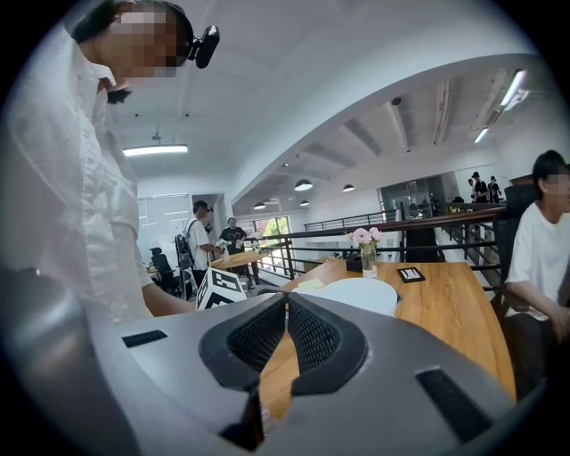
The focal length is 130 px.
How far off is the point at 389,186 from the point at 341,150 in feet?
8.396

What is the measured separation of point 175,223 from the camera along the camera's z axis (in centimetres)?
271.3

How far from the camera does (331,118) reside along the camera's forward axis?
115.7cm

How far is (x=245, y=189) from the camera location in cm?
296.7

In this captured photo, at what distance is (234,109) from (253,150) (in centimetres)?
108.8

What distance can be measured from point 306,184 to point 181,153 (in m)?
3.497

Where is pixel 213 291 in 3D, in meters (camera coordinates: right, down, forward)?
(-0.107, 0.096, 0.172)

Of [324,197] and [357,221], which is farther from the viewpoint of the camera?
[324,197]

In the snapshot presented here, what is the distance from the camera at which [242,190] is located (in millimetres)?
2999

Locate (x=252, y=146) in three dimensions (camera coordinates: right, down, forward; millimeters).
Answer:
(-685, -1618, 2457)

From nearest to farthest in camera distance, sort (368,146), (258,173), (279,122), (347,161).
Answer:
(279,122)
(258,173)
(368,146)
(347,161)

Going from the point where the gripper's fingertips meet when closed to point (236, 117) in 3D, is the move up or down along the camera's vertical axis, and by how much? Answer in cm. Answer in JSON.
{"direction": "up", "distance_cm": 252.0}

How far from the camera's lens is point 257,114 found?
85.59 inches

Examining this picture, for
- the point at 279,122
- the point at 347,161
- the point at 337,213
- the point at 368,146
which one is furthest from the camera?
the point at 337,213

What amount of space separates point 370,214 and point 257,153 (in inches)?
200.58

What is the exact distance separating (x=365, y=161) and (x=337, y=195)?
2011 millimetres

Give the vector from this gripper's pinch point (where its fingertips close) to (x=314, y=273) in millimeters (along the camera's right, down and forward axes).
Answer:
(208, 283, 802)

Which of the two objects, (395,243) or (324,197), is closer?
(395,243)

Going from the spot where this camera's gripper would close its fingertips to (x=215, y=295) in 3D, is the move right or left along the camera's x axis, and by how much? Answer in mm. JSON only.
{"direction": "left", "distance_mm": 97}

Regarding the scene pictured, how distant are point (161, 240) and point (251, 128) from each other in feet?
10.547

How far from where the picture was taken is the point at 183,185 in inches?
111.42

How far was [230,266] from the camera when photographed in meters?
1.667

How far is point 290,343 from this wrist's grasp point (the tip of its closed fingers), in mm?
409

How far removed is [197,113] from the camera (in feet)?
6.546

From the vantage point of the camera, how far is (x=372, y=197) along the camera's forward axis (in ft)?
16.707

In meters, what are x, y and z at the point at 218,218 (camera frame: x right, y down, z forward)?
(-2.096, -0.237, 3.914)

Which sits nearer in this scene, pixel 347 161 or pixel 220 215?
pixel 220 215
